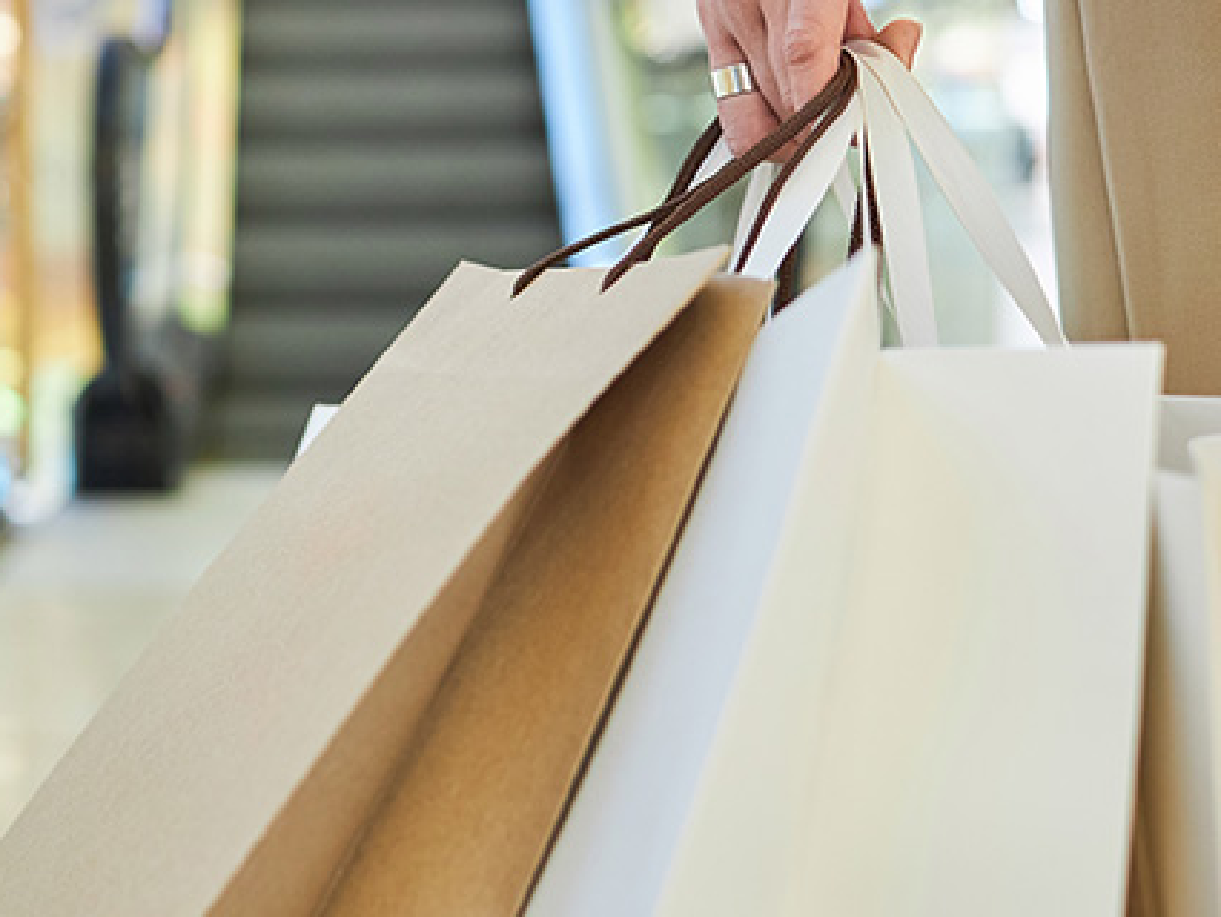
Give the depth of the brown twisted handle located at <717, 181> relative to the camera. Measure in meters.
About 1.003 meters.
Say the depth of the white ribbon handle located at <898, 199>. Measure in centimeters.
About 100.9 centimeters.
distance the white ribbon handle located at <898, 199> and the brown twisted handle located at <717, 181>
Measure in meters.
About 0.072 meters.
